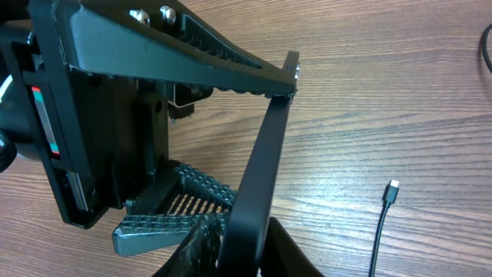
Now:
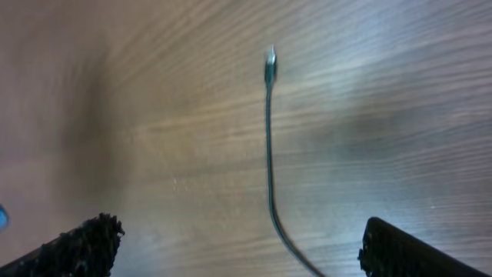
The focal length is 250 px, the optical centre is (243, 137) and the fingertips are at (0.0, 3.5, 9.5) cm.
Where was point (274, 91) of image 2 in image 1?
[389, 210]
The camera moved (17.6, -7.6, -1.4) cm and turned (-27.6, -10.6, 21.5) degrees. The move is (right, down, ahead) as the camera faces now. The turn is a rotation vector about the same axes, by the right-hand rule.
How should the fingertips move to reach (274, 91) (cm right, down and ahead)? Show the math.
Match in image 1: (389, 210)
Lens distortion: small
Corrected for the turn = (389, 210) rotated by (27.6, 10.6, -21.5) degrees = (461, 11)
Parallax in x = 461 - 274 = 187 px
Pixels from centre = 461 - 243 = 218 px
Depth = (focal length · move right - pixels from centre · move ahead) / parallax = (250 · 17.6 - 218 · (-1.4)) / 187 = (4400 - (-305.2)) / 187 = 4705.2 / 187 = 25.2 cm
Right of the camera = (x - centre x) · depth / focal length = (274 - 243) · 25.2 / 250 = 3.1 cm
Down from the camera = (y - centre y) · depth / focal length = (91 - 137) · 25.2 / 250 = -4.6 cm
From the fingertips = (right, down, depth) - fingertips = (3.1, -4.6, 25.2) - (0.0, 3.5, 9.5) = (3.1, -8.1, 15.7) cm
Would the fingertips close on that exact spot? no
